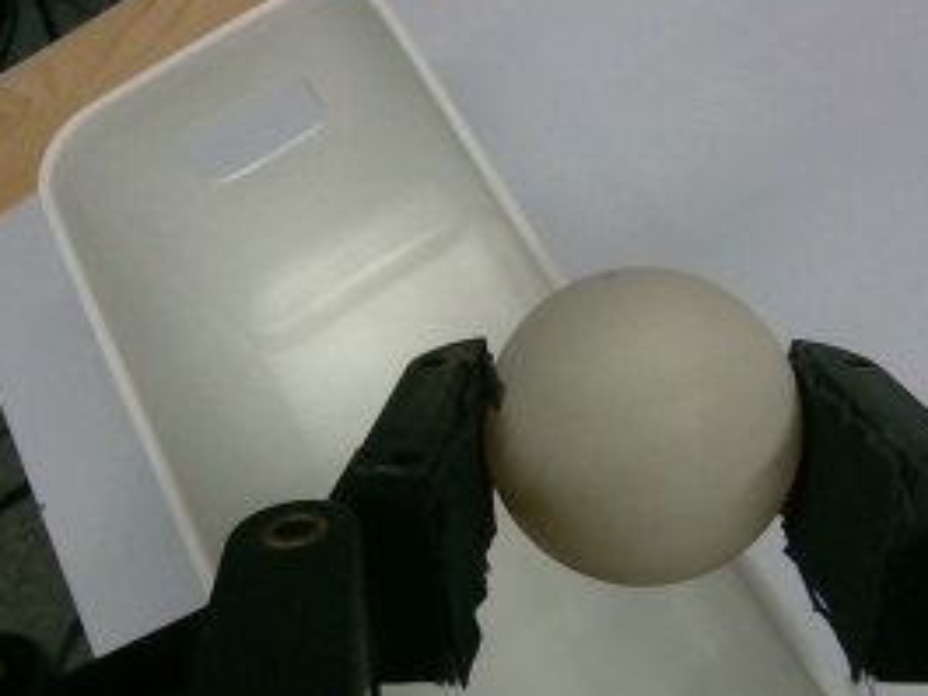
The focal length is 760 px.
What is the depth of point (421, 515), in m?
0.07
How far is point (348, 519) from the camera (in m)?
0.07
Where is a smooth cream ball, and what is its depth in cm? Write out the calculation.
Location: (642, 424)
Opposite edges: (488, 426), (800, 426)
Size in the image = 800 - 488 = 312 px
Real size ≈ 3.8 cm
Depth = focal length * real size / size in the image = 760 * 3.8 / 312 = 9.3 cm
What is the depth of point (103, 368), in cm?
28.3
